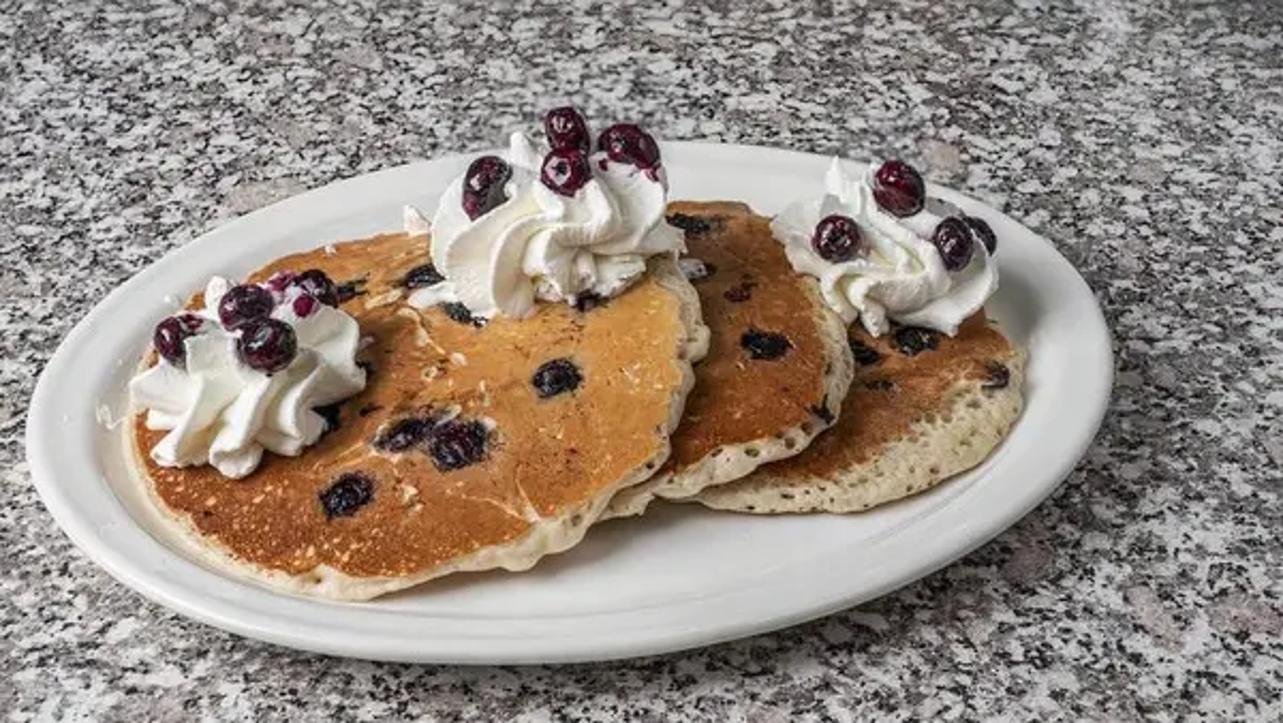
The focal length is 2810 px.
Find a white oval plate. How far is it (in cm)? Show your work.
Pixel: (610, 563)
Edges: (37, 469), (1080, 452)
Apparent size = sqrt((1080 - 37)^2 + (469 - 452)^2) = 1043 px
True size: about 31.5 cm
Depth = focal length * true size / apparent size = 2810 * 31.5 / 1043 = 84.9 cm
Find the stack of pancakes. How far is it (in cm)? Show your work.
Pixel: (595, 435)
Edges: (152, 486), (1018, 351)
Apparent size = sqrt((1018 - 152)^2 + (486 - 351)^2) = 876 px
True size: about 27.0 cm
Depth = focal length * true size / apparent size = 2810 * 27.0 / 876 = 86.6 cm
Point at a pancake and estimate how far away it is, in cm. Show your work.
Pixel: (441, 383)
Edges: (193, 533), (702, 341)
Apparent size = sqrt((702 - 193)^2 + (533 - 341)^2) = 544 px
True size: about 16.5 cm
Depth = focal length * true size / apparent size = 2810 * 16.5 / 544 = 85.2 cm
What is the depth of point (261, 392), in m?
0.858
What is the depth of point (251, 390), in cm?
86.2
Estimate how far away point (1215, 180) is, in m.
1.107
